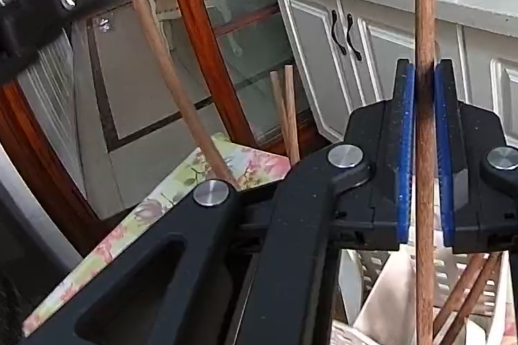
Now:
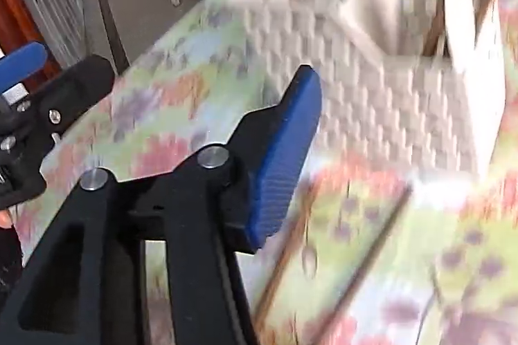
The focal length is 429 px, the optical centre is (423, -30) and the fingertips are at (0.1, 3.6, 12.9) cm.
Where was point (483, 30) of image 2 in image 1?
[493, 327]
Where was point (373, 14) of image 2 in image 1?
[387, 301]
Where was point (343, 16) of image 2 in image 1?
[357, 326]
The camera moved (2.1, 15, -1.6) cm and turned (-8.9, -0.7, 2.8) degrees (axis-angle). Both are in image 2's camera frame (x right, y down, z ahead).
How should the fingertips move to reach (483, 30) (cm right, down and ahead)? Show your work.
Match in image 1: (493, 327)
Lens distortion: too large to triangulate
Depth by eye ≈ 24.0 cm
Right of the camera = (x − centre x) × depth ÷ focal length = (483 − 423) × 24.0 ÷ 429 = 3.4 cm
Down from the camera = (y − centre y) × depth ÷ focal length = (30 − (-30)) × 24.0 ÷ 429 = 3.4 cm
Offset = (right, down, depth) − fingertips = (3.4, 3.4, 24.0) − (0.1, 3.6, 12.9) = (3.3, -0.2, 11.1) cm
Between the fingers? no
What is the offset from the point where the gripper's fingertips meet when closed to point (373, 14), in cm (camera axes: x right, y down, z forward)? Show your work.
Match in image 1: (387, 301)
Lens distortion: too large to triangulate
Depth by eye ≈ 26.4 cm
Right of the camera = (x − centre x) × depth ÷ focal length = (373 − 423) × 26.4 ÷ 429 = -3.1 cm
Down from the camera = (y − centre y) × depth ÷ focal length = (14 − (-30)) × 26.4 ÷ 429 = 2.7 cm
Offset = (right, down, depth) − fingertips = (-3.1, 2.7, 26.4) − (0.1, 3.6, 12.9) = (-3.2, -0.9, 13.5) cm
Between the fingers? no
